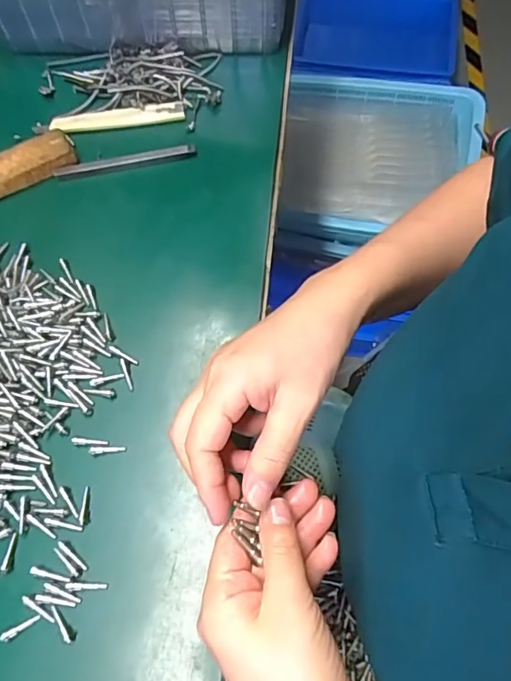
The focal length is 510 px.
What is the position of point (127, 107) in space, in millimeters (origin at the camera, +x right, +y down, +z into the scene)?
(-117, -209, 462)

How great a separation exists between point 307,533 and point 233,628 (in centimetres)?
6.6

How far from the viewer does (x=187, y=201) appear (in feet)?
1.414

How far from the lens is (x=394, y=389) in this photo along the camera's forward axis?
0.240m

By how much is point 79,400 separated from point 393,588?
239mm

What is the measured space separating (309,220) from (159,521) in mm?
558

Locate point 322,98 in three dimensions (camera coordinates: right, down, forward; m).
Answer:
(0.107, -0.398, 0.865)

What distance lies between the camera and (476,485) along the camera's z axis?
192mm

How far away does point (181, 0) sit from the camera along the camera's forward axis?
457 millimetres

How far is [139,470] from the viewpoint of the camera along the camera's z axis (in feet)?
1.106

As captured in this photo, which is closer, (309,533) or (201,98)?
(309,533)

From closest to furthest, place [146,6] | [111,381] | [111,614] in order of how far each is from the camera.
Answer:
[111,614] → [111,381] → [146,6]

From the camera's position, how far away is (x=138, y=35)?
19.12 inches

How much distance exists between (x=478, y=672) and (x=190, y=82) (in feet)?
1.593

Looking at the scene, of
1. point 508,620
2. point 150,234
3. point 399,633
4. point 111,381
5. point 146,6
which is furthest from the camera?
point 146,6

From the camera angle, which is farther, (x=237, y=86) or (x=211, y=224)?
(x=237, y=86)

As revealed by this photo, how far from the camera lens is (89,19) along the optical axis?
1.529ft

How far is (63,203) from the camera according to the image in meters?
0.426

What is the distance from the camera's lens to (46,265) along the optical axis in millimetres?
402

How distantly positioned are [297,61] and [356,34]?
0.252 metres

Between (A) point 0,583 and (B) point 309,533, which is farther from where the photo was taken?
(A) point 0,583

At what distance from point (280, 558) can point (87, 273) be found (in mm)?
262

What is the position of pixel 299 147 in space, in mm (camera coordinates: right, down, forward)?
(65, -291, 790)
